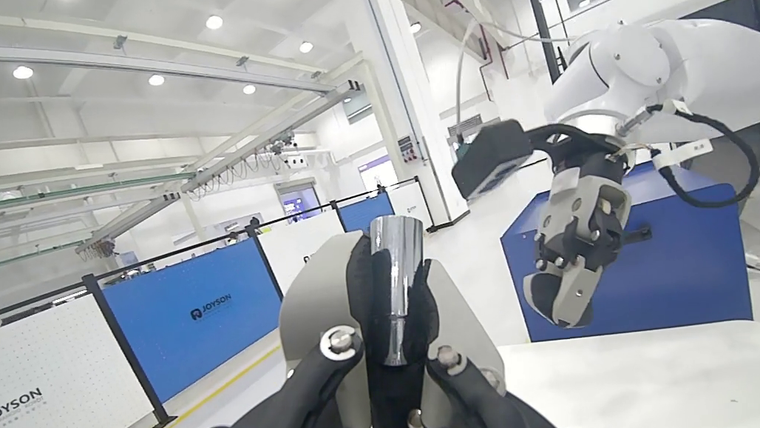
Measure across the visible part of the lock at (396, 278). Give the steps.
Actual size ≈ 5.0 cm
Edge pixels: (396, 215), (396, 365)
Size in the image = 365 - 215 = 150 px
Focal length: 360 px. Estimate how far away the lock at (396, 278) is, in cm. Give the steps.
Depth = focal length · actual size / size in the image = 360 · 5.0 / 150 = 12.0 cm
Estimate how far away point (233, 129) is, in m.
6.56
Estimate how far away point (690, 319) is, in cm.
64.2
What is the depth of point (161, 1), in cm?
413.9
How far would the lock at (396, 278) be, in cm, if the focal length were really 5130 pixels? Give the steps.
Depth = focal length · actual size / size in the image = 5130 · 5.0 / 150 = 171.0 cm
